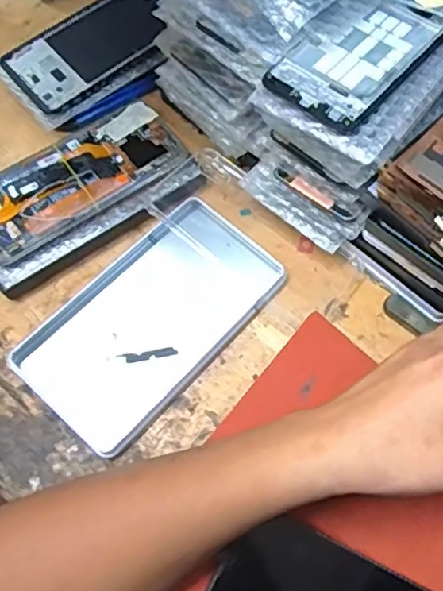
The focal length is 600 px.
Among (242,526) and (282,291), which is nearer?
(242,526)

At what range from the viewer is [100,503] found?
334mm

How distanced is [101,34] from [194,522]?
41.7 cm

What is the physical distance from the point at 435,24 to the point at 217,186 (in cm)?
20.2

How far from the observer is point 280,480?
32.0 cm

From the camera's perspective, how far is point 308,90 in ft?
1.200

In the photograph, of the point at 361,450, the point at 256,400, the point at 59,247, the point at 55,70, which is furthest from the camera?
the point at 55,70

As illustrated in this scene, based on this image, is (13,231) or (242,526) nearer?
(242,526)

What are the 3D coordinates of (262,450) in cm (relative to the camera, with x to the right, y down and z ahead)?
(2.3, 8.3, 32.6)

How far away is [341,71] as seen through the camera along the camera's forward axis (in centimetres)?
37.1

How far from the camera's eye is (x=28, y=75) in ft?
1.649

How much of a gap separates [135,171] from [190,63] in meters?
0.091

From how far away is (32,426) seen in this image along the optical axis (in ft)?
1.373

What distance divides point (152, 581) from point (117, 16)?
0.448 meters

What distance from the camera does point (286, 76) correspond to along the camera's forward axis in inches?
14.80

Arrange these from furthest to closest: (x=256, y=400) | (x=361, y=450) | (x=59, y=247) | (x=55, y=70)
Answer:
1. (x=55, y=70)
2. (x=59, y=247)
3. (x=256, y=400)
4. (x=361, y=450)

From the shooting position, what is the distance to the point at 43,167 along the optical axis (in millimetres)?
472

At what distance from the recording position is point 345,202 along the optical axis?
0.411 metres

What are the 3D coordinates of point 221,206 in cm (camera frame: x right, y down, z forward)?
(0.1, -7.3, 49.0)

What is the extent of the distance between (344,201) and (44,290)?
227 mm

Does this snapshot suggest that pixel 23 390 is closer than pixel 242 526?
No

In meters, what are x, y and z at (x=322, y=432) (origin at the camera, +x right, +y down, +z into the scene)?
(0.056, 0.074, 0.325)

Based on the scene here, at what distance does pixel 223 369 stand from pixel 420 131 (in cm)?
21.8
